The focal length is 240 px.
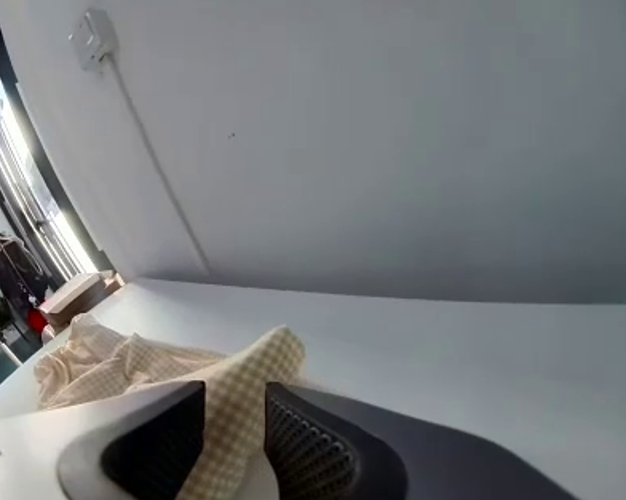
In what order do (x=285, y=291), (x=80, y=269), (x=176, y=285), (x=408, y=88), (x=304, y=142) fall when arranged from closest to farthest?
(x=408, y=88) → (x=304, y=142) → (x=285, y=291) → (x=176, y=285) → (x=80, y=269)

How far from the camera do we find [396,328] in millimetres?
218

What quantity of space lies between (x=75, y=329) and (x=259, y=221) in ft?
1.140

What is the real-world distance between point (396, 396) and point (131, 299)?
0.531m

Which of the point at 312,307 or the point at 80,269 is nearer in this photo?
the point at 312,307

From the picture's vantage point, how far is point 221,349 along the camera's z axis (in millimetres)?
237

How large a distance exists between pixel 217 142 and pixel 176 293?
0.281m

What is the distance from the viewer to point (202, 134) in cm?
31.1

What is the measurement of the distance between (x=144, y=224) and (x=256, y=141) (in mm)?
333

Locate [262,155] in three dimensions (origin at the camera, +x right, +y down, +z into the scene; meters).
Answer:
(-0.061, -0.124, 0.303)

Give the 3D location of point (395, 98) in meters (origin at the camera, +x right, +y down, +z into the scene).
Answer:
(0.090, -0.152, 0.235)

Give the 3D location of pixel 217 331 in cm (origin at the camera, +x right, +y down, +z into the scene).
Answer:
(-11.2, 10.0, 26.6)

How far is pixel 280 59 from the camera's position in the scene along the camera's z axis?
0.785ft

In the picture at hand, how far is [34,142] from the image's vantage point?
30.29 inches

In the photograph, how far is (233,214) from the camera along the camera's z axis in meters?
0.363

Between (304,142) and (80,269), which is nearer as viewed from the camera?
(304,142)

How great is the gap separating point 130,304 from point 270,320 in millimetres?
363

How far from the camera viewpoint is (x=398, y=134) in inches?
9.91

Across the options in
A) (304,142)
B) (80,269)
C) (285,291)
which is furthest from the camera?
(80,269)

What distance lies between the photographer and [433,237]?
0.955 feet

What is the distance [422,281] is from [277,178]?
230 mm

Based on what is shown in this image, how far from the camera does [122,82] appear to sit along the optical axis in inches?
11.24

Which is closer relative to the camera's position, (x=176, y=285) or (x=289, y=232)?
(x=289, y=232)
